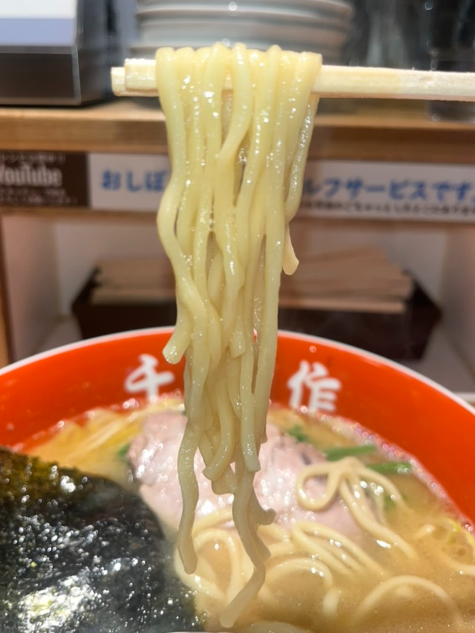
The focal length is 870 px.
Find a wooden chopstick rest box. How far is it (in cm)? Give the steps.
Pixel: (303, 302)
Edge pixels: (80, 294), (439, 312)
Apparent span = sqrt((439 - 80)^2 + (312 - 294)^2) = 359 px
Actual span ≈ 25.4 cm
Distance from the camera = focal length * actual span / apparent span = 870 * 25.4 / 359 = 61.6 cm
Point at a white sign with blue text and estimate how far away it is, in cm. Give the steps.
Pixel: (127, 181)
Edge pixels: (88, 183), (169, 178)
Apparent span = sqrt((169 - 88)^2 + (183 - 178)^2) = 81 px
Actual span ≈ 4.5 cm
Distance from the camera = focal length * actual span / apparent span = 870 * 4.5 / 81 = 48.3 cm
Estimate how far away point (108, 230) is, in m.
0.663
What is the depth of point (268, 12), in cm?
46.2
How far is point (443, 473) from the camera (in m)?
0.510
